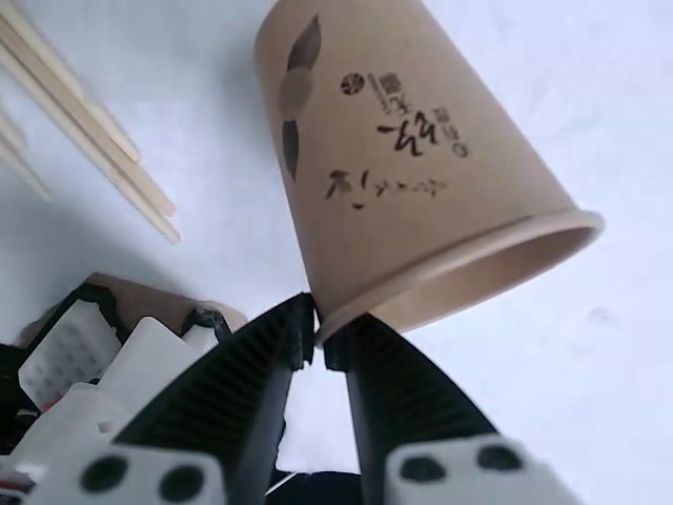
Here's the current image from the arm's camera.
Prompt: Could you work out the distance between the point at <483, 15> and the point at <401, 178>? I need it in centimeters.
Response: 9.8

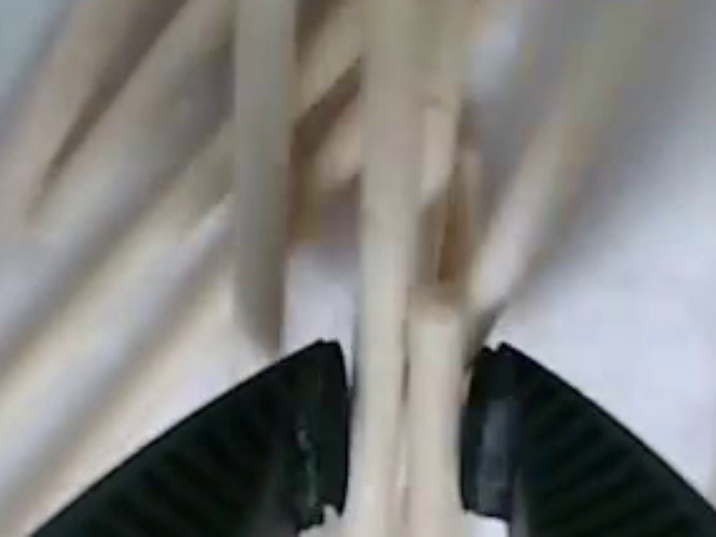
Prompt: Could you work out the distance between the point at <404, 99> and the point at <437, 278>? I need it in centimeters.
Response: 2.2

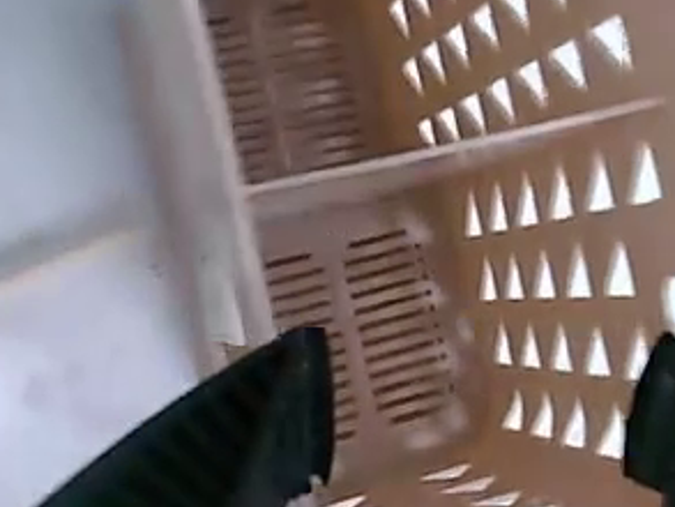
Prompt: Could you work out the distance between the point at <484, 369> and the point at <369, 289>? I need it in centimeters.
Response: 3.8

